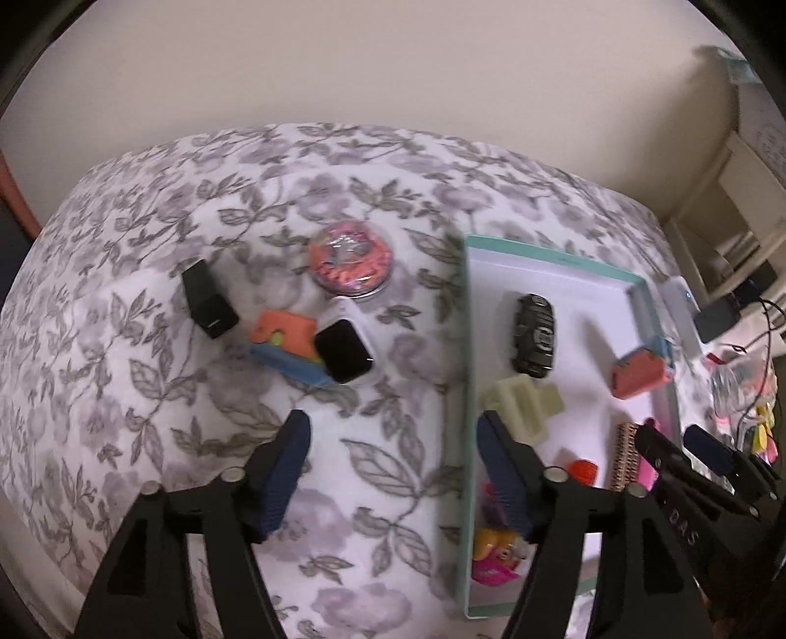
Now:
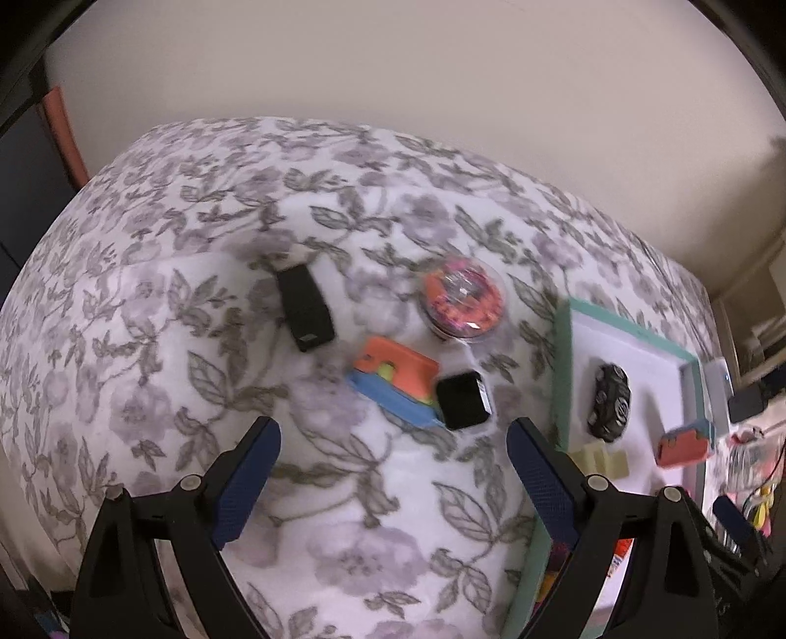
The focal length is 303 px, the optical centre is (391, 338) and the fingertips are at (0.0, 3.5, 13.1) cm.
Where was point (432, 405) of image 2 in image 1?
[320, 362]
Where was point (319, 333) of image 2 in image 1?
[222, 318]
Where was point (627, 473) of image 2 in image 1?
[564, 406]
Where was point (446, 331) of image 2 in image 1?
[334, 292]
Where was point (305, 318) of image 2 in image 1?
[207, 307]
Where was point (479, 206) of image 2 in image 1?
[375, 172]
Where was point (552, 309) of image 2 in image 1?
[456, 252]
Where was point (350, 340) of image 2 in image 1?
[251, 319]
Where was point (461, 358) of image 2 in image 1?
[336, 311]
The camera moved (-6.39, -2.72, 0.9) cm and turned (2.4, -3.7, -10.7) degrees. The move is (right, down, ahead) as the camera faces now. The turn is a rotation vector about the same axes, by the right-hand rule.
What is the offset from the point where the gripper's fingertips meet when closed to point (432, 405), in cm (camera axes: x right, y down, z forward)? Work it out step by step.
Same point in image 1: (320, 362)
Lens distortion: small
Corrected for the turn = (320, 362) rotated by (-2.4, 3.7, 10.7) degrees = (336, 363)
Shift in x = 336 - 432 = -96 px
Pixels from centre = 336 - 391 = -55 px
Depth = (focal length × move right - pixels from centre × move ahead) / shift = (303 × (-6.39) - (-55) × 0.9) / (-96) = (-1936.17 - (-49.5)) / (-96) = -1886.67 / (-96) = 19.7 cm
Right of the camera = (x - centre x) × depth / focal length = (432 - 391) × 19.7 / 303 = 2.7 cm
Down from the camera = (y - centre y) × depth / focal length = (405 - 338) × 19.7 / 303 = 4.4 cm
From the fingertips = (right, down, depth) - fingertips = (2.7, 4.4, 19.7) - (0.0, 3.5, 13.1) = (2.7, 0.9, 6.6) cm
Between the fingers? no
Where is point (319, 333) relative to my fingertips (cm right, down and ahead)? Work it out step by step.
Same point in image 1: (222, 318)
Lens distortion: too large to triangulate
Depth by eye ≈ 21.0 cm
Right of the camera = (x - centre x) × depth / focal length = (319 - 391) × 21.0 / 303 = -5.0 cm
Down from the camera = (y - centre y) × depth / focal length = (333 - 338) × 21.0 / 303 = -0.3 cm
From the fingertips = (right, down, depth) - fingertips = (-5.0, -0.3, 21.0) - (0.0, 3.5, 13.1) = (-5.0, -3.8, 7.9) cm
Between the fingers? no
